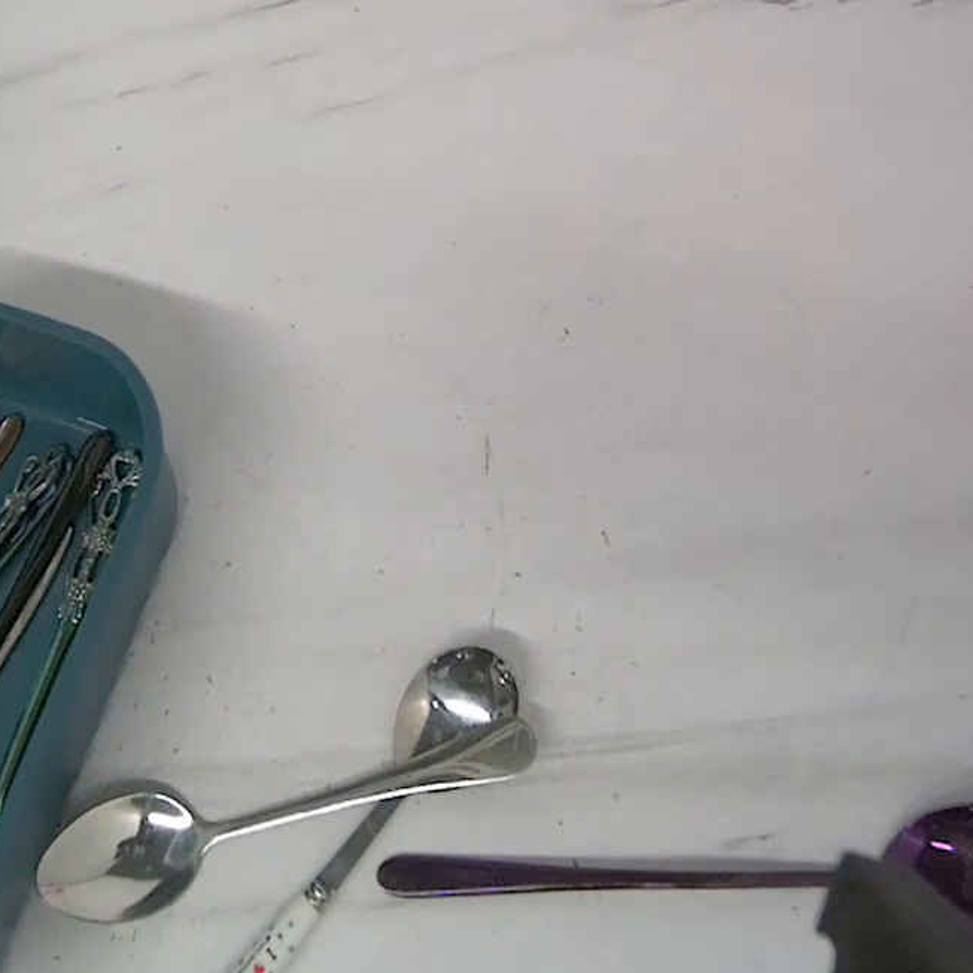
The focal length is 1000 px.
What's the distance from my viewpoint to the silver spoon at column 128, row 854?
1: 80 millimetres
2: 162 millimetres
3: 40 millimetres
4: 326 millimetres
4
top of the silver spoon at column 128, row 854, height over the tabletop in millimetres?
22 millimetres
